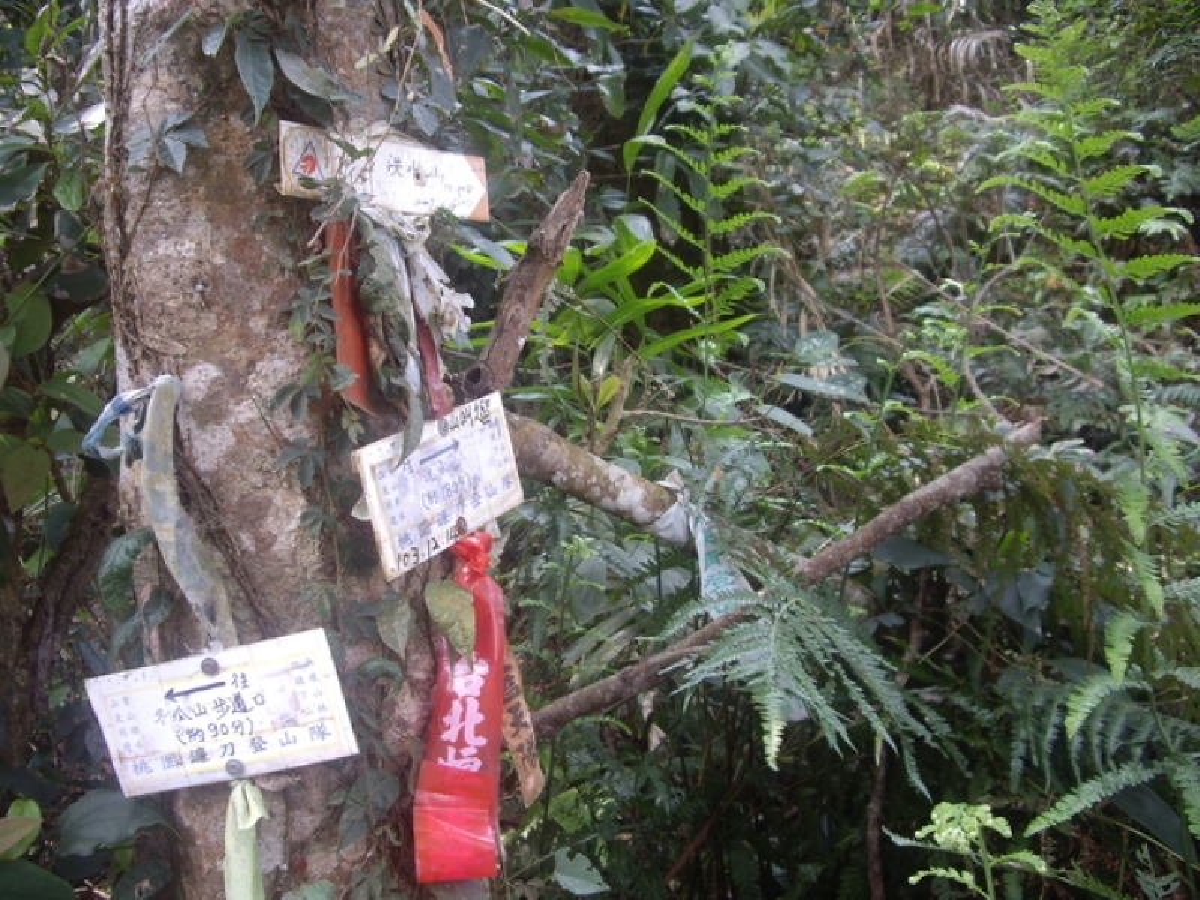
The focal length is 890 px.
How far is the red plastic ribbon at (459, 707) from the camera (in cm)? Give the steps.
Edges: (466, 536), (452, 882)
True span ≈ 37.3 cm
Apparent span = √((466 − 452)² + (882 − 536)²) = 346 px
Depth = focal length × true span / apparent span = 890 × 37.3 / 346 = 95.9 cm
